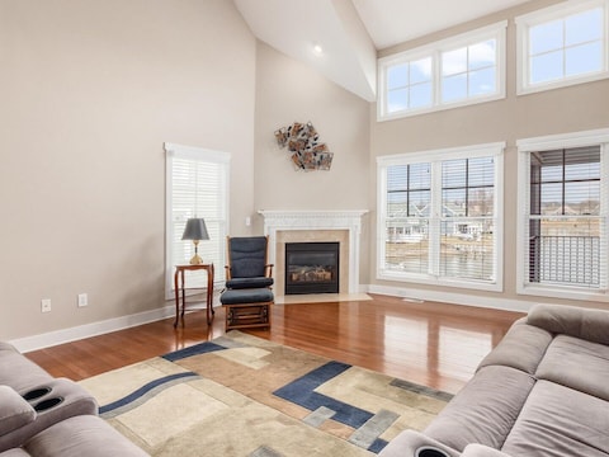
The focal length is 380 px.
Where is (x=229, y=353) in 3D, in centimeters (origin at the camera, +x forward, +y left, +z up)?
(360, 69, -116)

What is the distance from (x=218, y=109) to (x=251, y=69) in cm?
92

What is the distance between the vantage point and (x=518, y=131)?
16.4ft

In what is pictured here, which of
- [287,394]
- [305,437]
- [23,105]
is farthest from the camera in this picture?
[23,105]

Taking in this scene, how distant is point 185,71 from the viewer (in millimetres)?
4933

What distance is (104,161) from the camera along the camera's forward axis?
4.23 metres

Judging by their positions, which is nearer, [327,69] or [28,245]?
[28,245]

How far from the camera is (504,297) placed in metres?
5.13

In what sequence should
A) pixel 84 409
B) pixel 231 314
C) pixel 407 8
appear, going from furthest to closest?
1. pixel 407 8
2. pixel 231 314
3. pixel 84 409

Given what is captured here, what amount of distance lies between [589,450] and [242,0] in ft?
19.5

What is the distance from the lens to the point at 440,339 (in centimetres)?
393

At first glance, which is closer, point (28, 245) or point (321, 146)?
point (28, 245)

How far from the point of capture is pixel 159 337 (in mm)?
4124

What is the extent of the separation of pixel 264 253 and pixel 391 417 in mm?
2962

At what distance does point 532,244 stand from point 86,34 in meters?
5.82

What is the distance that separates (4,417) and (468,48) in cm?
624

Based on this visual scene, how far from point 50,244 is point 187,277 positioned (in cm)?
157

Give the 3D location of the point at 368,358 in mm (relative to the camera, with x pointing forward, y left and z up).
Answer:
(3440, -584, -1175)

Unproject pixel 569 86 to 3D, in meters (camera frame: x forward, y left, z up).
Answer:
(4.64, -3.32, 1.77)

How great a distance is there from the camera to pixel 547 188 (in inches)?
194

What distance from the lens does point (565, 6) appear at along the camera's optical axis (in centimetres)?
468

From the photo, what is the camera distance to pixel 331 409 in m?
2.53

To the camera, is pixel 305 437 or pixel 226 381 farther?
pixel 226 381
